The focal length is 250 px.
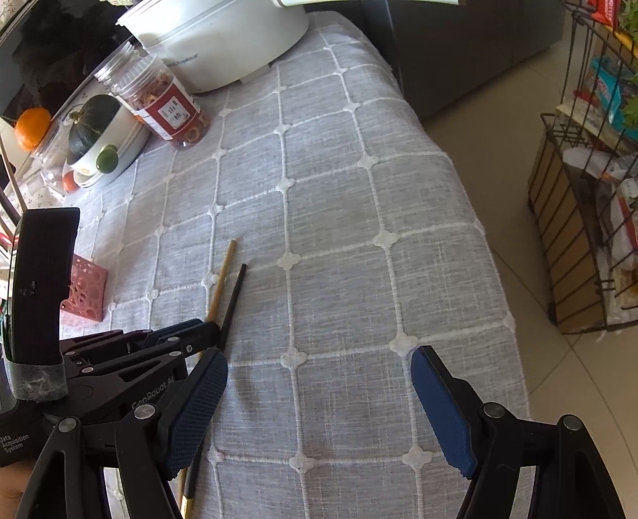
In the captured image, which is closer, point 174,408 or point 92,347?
point 174,408

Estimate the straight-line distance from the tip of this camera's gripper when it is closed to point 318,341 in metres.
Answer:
0.06

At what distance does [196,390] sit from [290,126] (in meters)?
0.25

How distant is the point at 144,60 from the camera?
0.696 ft

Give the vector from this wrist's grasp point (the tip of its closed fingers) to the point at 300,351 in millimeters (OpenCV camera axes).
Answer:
(-14, 19, 57)

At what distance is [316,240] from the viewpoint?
0.695 ft

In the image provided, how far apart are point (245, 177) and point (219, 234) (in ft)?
0.20

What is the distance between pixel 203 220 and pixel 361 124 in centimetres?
16.9

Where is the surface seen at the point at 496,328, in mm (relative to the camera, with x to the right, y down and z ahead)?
(107, 37, 151)

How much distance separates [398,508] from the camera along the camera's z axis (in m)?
0.13

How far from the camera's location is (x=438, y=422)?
8.1cm

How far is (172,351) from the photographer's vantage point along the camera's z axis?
0.14m

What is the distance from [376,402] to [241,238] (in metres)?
0.16

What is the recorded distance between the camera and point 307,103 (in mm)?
267

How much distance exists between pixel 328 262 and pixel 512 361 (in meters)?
0.14

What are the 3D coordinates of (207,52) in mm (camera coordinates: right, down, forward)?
(-133, -255, 256)

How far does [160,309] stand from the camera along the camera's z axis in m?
0.24

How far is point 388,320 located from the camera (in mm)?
175

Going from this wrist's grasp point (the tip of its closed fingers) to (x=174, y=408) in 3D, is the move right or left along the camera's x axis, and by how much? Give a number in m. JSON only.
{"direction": "left", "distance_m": 0.044}

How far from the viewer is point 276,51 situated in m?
0.29

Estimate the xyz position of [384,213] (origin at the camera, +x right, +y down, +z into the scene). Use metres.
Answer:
(0.046, -0.038, 0.201)

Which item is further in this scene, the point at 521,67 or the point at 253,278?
the point at 521,67

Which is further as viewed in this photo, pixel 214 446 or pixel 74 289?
pixel 74 289

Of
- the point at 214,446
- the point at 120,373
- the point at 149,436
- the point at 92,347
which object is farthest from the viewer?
the point at 214,446

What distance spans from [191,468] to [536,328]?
0.53 metres

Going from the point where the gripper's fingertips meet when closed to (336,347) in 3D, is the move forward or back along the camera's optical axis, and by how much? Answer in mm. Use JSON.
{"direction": "forward", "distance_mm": 51}

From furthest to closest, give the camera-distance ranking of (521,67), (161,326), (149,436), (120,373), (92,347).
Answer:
(521,67) → (161,326) → (92,347) → (120,373) → (149,436)
